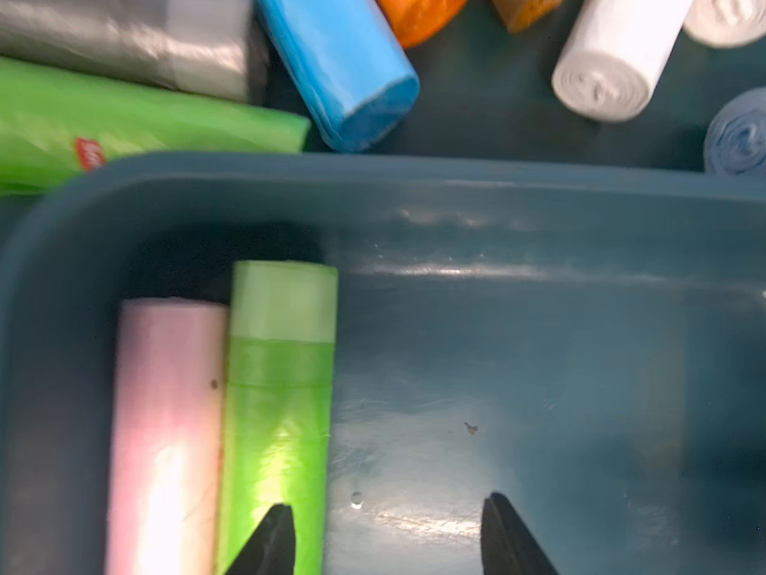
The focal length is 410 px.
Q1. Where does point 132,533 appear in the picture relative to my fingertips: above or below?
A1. Below.

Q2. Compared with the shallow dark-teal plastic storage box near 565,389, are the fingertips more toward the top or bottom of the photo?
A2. Bottom.

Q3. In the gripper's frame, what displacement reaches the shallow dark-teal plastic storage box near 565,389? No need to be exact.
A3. Right: 9 cm / down: 5 cm / forward: 9 cm.

